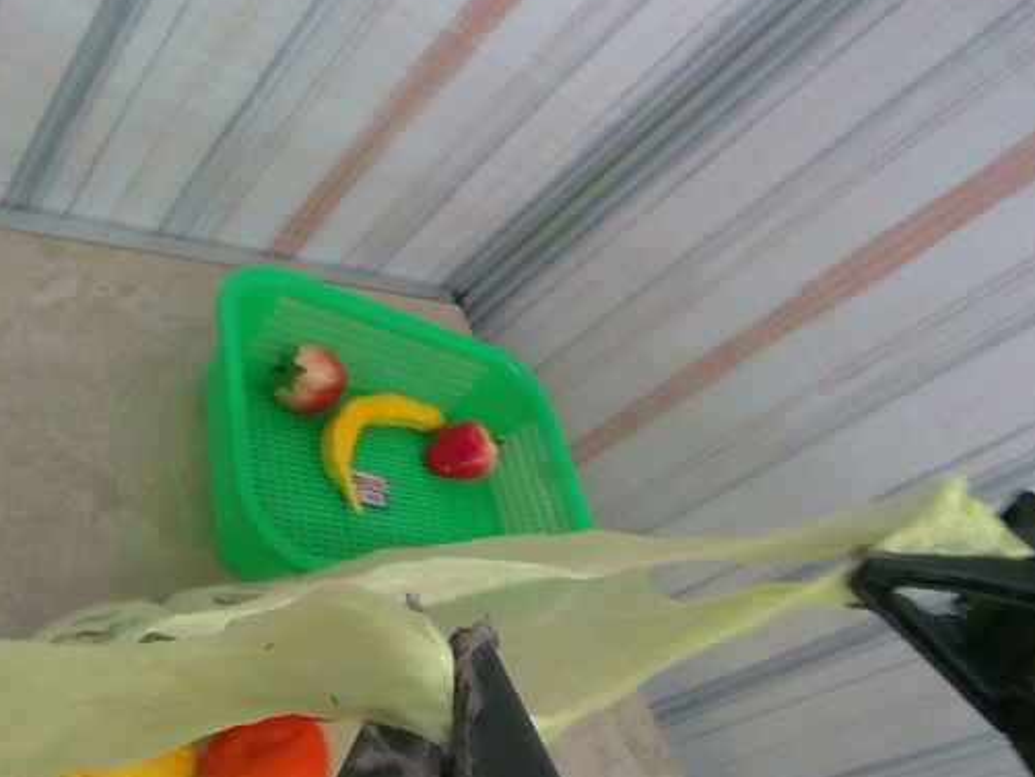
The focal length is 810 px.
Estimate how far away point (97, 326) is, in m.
0.622
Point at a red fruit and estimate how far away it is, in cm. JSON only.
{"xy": [308, 374], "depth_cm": 66.9}
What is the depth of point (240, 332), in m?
0.631
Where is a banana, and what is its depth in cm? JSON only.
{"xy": [386, 407], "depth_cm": 74.7}
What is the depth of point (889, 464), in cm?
74.3
